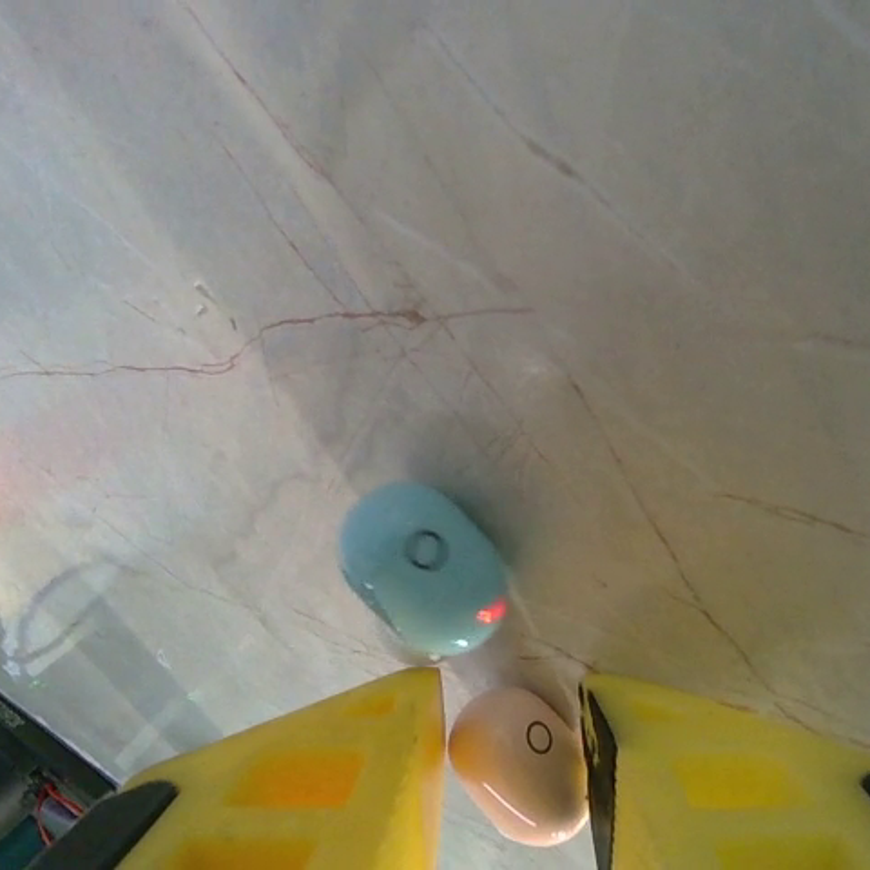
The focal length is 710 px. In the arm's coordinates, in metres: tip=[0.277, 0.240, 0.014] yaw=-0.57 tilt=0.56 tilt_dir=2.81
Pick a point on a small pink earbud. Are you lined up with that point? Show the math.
Small pink earbud: at (522, 771)
Spot straight below the gripper: (515, 706)
Gap right in the picture: about 0.004 m
Gap up in the picture: about -0.003 m
Picture right, in the arm's axes = (cos(yaw), sin(yaw)) = (cos(-0.57), sin(-0.57)) = (0.842, -0.540)
Picture up, in the arm's axes = (-sin(yaw), cos(yaw)) = (0.540, 0.842)
Move = gap right * picture right + gap up * picture up = 0.004 * (0.842, -0.540) + (-0.003) * (0.540, 0.842) = (0.002, -0.005) m
Target = tip + move = (0.277, 0.240) + (0.002, -0.005) = (0.279, 0.235) m
Length of the move = sqrt(0.002^2 + (-0.005)^2) = 0.005 m
Lined up (within 0.02 m)? 0.005 < 0.02, so yes
